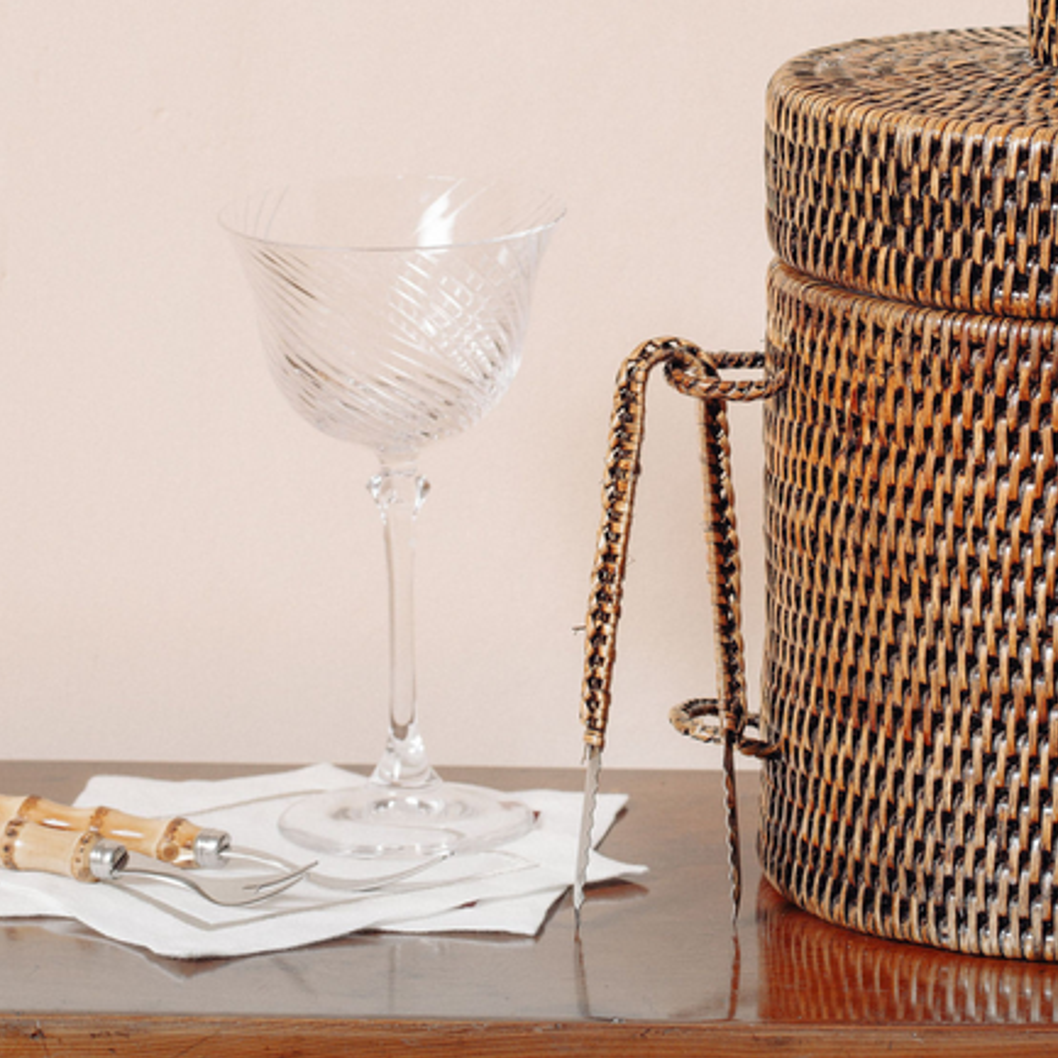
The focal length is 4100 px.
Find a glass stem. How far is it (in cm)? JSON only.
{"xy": [399, 626], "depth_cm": 110.8}
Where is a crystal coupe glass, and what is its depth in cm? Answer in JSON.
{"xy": [394, 387], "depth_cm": 107.2}
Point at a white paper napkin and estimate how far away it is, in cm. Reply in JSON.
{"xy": [309, 905], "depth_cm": 106.0}
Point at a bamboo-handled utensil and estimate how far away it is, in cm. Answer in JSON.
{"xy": [130, 831], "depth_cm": 107.2}
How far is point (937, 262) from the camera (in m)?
1.00
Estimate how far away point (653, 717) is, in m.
1.25
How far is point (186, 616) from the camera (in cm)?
125.1
